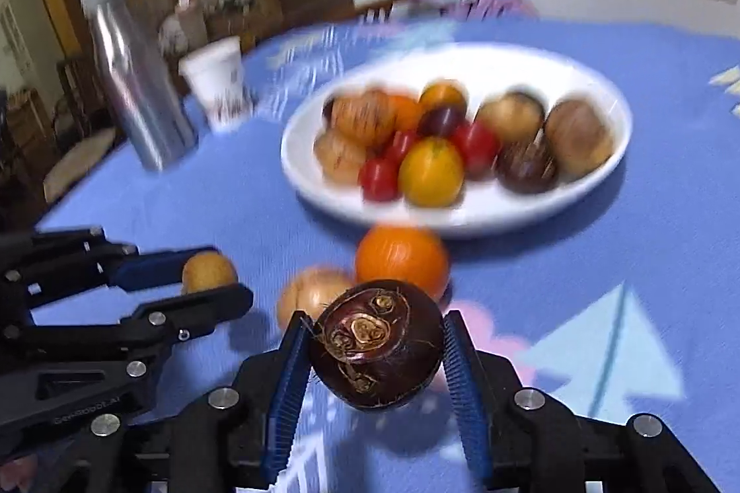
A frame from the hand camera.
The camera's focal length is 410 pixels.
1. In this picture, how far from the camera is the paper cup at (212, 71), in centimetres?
37.7 cm
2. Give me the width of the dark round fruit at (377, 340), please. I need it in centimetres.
4.1 cm
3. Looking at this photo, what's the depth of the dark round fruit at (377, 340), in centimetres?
11.0 cm
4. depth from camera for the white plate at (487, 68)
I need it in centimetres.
35.8 cm
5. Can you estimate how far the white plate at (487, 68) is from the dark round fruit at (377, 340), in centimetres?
32.1 cm
